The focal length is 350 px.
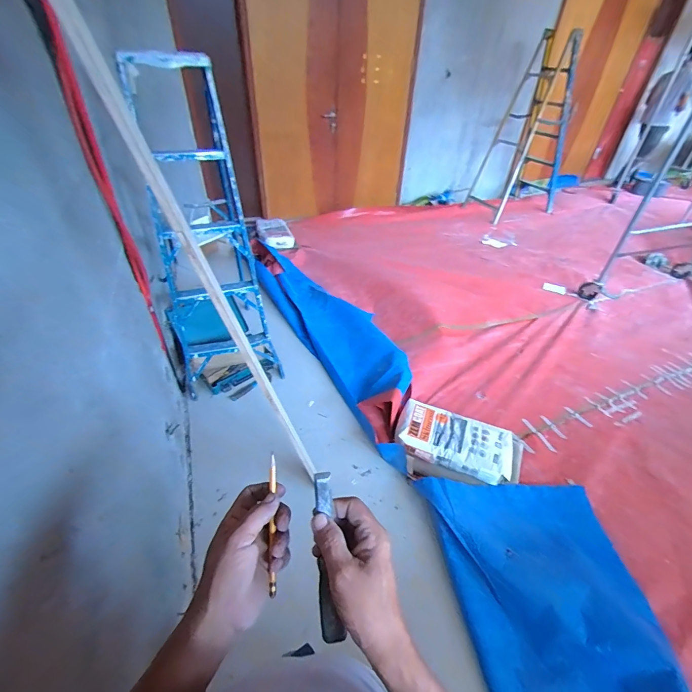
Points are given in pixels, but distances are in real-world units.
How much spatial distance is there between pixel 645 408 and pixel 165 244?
2.69 metres

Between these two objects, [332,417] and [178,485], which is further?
[332,417]

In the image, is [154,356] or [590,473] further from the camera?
[590,473]

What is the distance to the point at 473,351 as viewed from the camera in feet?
7.40

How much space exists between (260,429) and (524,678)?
1.34 m

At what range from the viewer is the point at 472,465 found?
1.57 meters

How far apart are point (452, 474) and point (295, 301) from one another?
1.61 metres

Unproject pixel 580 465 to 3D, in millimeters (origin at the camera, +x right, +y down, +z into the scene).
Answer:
(1113, 567, 1683)

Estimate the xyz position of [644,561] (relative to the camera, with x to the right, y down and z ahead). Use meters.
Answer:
(1.173, 0.845, 1.393)

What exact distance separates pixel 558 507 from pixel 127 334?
70.74 inches

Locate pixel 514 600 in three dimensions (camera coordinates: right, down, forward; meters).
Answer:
(0.588, 0.886, 1.234)

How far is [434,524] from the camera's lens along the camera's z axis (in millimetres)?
1432

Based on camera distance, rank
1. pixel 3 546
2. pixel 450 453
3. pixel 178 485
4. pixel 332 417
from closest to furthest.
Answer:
pixel 3 546 → pixel 178 485 → pixel 450 453 → pixel 332 417

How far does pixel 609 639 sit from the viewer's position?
1.11m

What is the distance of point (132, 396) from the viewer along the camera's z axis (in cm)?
121.1

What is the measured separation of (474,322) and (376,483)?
1415mm

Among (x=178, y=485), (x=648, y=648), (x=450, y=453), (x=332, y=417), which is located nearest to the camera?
(x=648, y=648)

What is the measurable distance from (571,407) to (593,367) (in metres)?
0.40

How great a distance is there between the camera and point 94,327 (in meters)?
0.99

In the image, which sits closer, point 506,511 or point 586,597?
point 586,597

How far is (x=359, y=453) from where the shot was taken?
170.9 centimetres

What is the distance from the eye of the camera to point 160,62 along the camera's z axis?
1382mm

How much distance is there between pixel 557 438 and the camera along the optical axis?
1794mm
